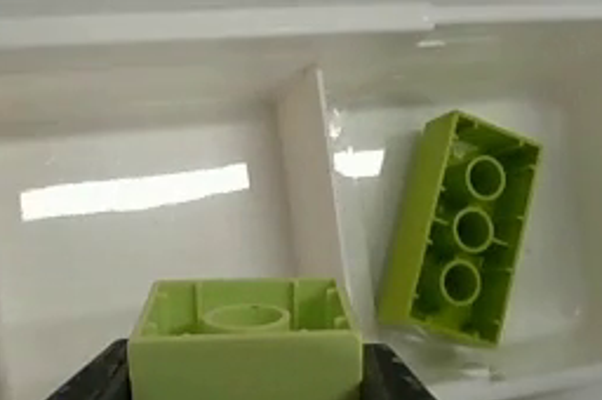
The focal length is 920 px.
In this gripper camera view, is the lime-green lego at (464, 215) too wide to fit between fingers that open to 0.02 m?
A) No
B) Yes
B
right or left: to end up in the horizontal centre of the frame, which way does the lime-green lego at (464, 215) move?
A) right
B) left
B
